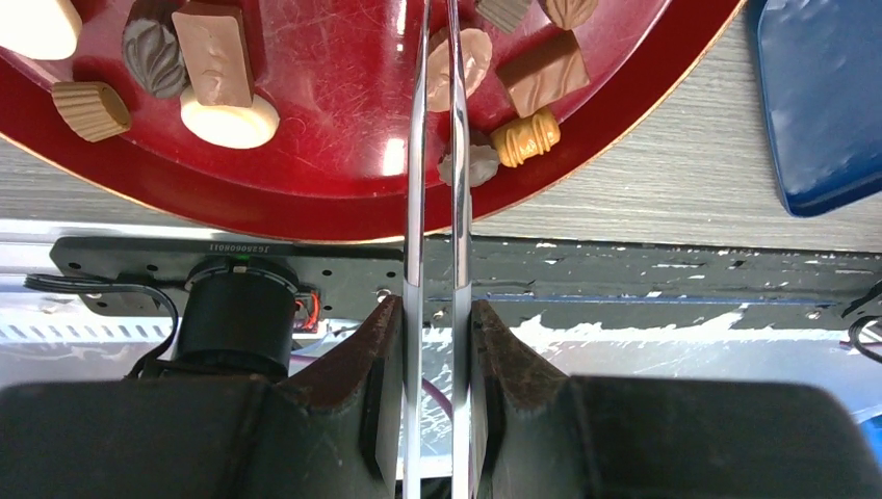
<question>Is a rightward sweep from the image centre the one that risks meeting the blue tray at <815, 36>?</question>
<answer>yes</answer>
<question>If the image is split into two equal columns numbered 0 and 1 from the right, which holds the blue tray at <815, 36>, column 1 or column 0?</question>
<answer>column 0</answer>
